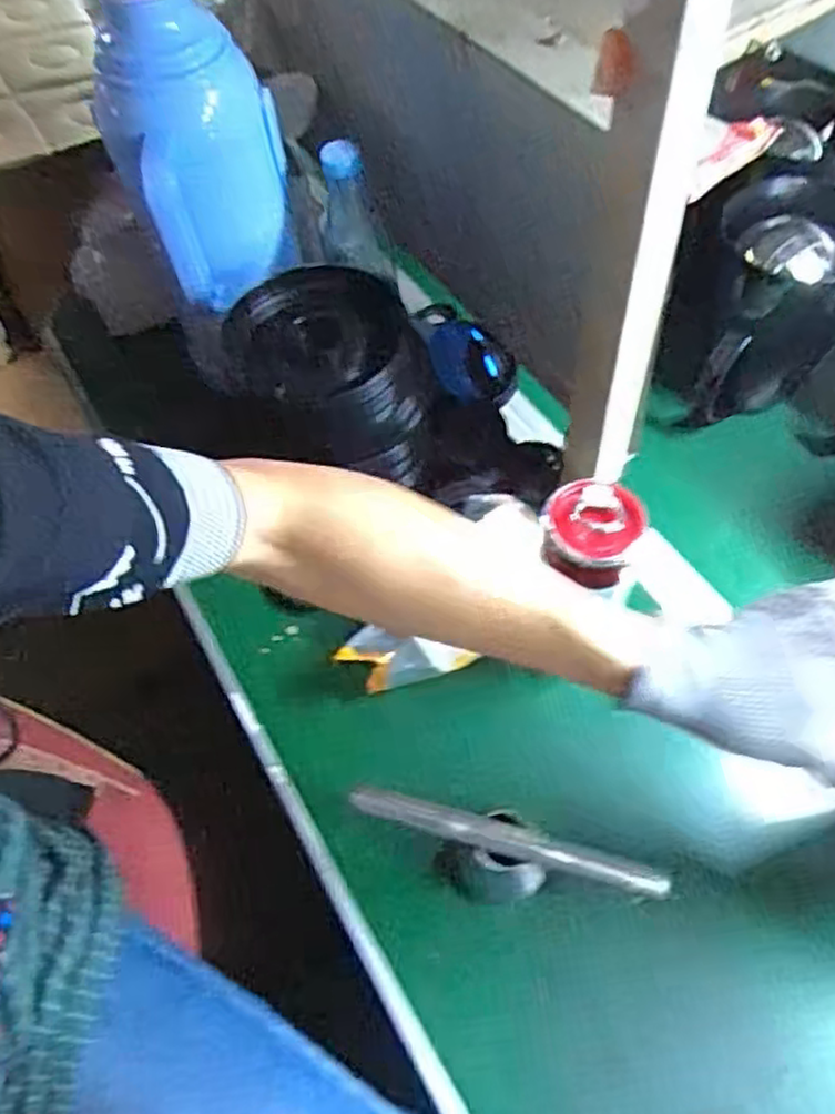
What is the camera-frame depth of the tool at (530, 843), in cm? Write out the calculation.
Edge pixels: (350, 798), (672, 885)
Real span across the view ≈ 21.1 cm
Apparent span = √((672 - 350)² + (885 - 798)²) = 334 px
Focal length ≈ 810 px
Depth = focal length · real span / apparent span = 810 · 21.1 / 334 = 51.2 cm
